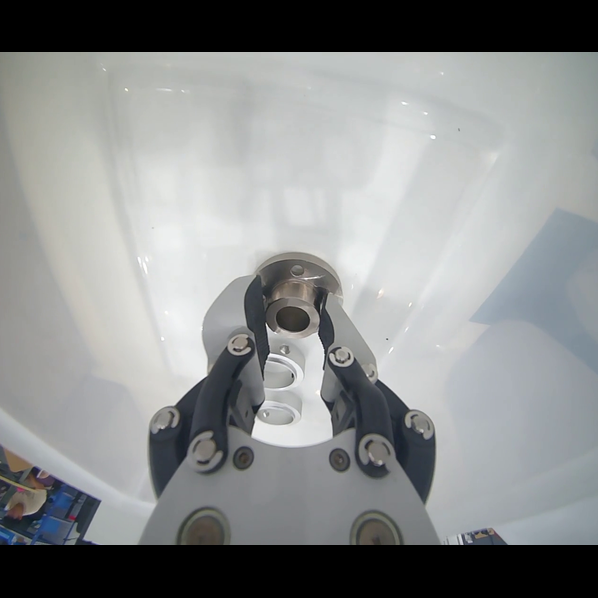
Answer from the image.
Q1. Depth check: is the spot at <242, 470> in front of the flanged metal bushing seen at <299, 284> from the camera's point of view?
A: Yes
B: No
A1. A

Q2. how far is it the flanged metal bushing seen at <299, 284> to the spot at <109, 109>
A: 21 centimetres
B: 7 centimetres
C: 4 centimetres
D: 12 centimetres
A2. D

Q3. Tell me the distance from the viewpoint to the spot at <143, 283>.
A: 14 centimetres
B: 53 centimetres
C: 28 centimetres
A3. A

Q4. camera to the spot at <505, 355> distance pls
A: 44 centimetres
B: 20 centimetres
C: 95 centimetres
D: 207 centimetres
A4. B

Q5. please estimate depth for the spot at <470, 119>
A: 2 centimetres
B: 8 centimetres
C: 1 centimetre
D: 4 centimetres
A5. B

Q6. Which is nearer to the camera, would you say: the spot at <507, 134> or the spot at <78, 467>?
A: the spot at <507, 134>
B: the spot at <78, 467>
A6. A

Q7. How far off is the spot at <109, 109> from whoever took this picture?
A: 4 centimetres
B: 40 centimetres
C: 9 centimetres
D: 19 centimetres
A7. C

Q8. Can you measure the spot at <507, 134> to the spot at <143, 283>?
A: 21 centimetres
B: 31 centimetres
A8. A

